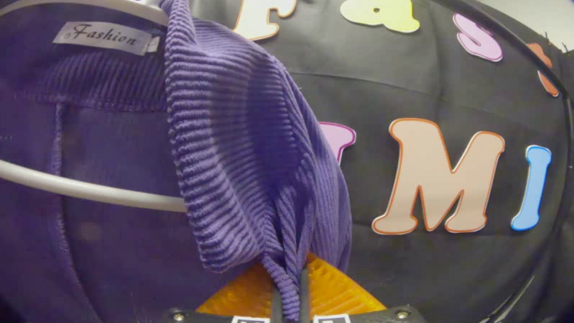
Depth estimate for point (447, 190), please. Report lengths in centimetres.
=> 46.0 cm.
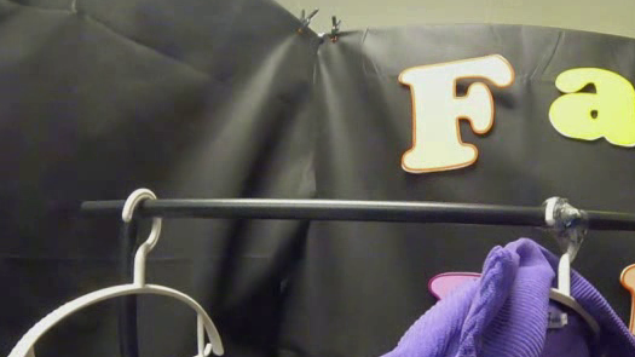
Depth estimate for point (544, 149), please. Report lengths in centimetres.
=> 69.4 cm.
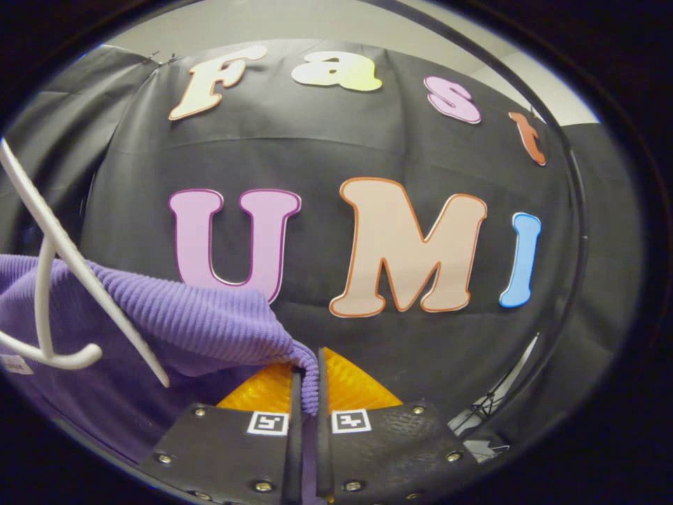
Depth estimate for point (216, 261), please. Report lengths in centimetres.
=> 43.2 cm.
